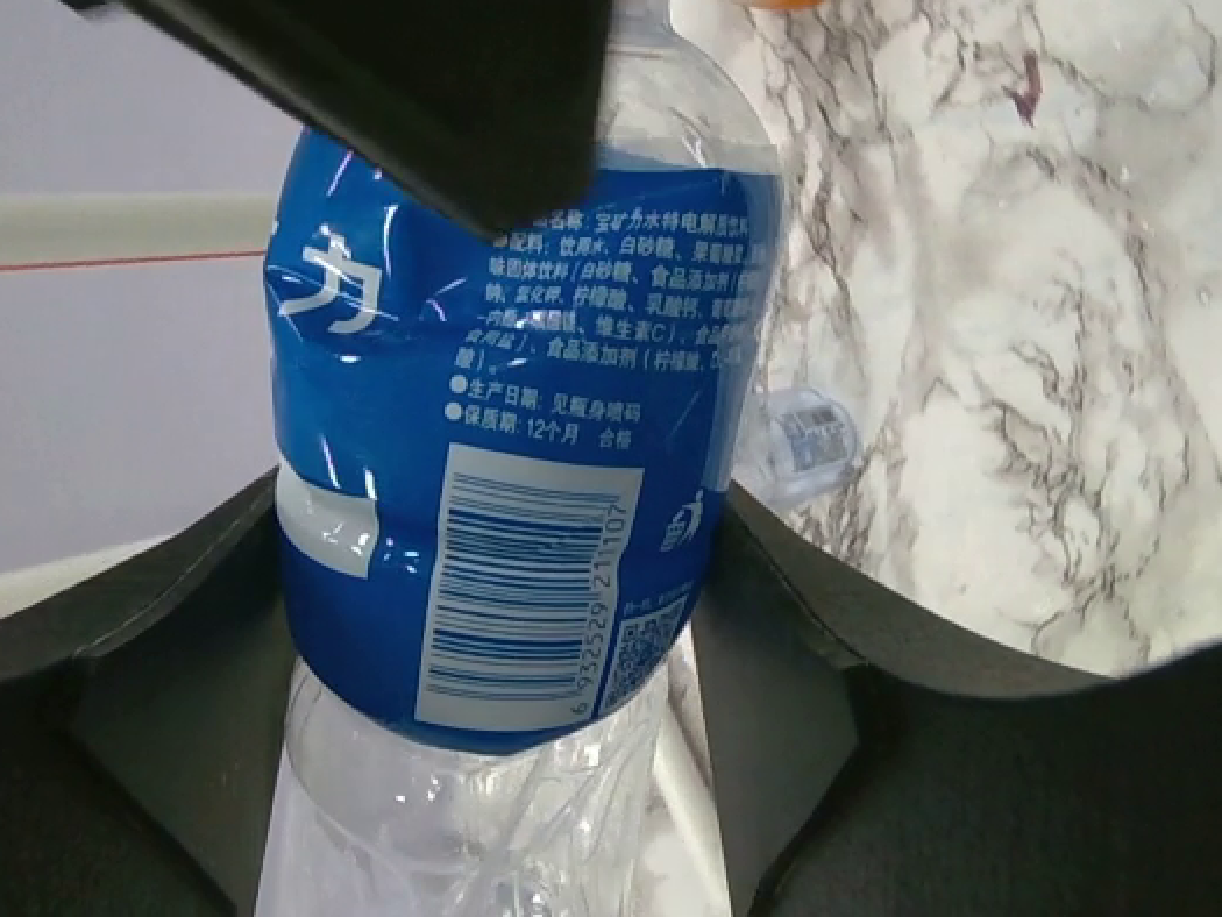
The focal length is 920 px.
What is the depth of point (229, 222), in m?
0.319
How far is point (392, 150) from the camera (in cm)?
6.8
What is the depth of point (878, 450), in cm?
43.0
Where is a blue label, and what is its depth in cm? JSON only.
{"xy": [510, 415], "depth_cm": 9.6}
